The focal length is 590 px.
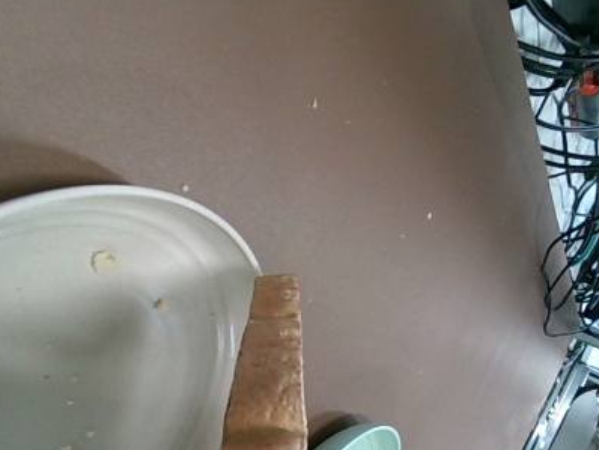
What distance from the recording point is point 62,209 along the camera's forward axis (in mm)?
174

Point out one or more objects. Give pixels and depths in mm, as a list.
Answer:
- brown bread slice [265, 410]: 130 mm
- beige plate [3, 366]: 187 mm

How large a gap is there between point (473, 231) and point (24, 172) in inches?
15.95

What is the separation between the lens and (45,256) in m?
0.18

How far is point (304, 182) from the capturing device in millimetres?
298

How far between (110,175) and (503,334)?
0.64 meters

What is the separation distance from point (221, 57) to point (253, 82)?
0.068ft

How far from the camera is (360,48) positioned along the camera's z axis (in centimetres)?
29.9

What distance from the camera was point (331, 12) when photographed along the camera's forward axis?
0.27 meters

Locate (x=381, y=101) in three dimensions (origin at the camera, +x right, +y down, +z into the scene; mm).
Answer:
(45, -67, 329)

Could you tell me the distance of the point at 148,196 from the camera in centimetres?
19.0

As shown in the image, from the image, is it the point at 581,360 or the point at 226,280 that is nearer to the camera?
the point at 226,280

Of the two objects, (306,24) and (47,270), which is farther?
(306,24)

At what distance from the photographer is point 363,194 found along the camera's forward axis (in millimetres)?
346

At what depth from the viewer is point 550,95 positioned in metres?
0.55

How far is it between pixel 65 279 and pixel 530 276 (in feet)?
2.16

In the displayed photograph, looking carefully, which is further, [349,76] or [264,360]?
[349,76]

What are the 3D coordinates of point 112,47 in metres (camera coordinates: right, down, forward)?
(-0.060, -0.057, 0.194)
